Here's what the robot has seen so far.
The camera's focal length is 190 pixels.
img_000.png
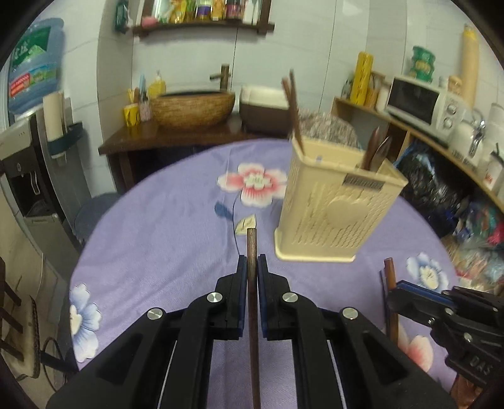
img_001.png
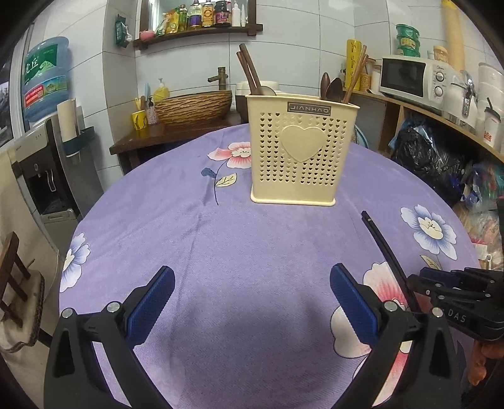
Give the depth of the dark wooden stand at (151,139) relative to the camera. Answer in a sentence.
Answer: In camera coordinates, the dark wooden stand at (151,139) has a depth of 27.1 in.
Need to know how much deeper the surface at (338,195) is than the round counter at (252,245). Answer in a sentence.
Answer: The distance from the camera to the surface at (338,195) exceeds that to the round counter at (252,245) by 3.3 in.
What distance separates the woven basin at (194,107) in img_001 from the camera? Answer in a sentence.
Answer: The picture puts the woven basin at (194,107) in img_001 at a depth of 26.8 in.
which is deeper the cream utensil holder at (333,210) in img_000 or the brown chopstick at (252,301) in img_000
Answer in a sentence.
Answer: Given the cream utensil holder at (333,210) in img_000 and the brown chopstick at (252,301) in img_000, the farther one from the lens is the cream utensil holder.
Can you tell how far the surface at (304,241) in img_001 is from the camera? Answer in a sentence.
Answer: Seen from the camera, the surface at (304,241) in img_001 lies at a depth of 8.9 in.
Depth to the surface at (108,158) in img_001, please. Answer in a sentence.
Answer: Measured from the camera, the surface at (108,158) in img_001 is 28.8 in away.
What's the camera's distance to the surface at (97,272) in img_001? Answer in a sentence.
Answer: The z-distance from the camera to the surface at (97,272) in img_001 is 6.9 in.
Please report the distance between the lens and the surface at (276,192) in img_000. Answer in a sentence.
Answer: The distance from the camera to the surface at (276,192) in img_000 is 15.5 in.
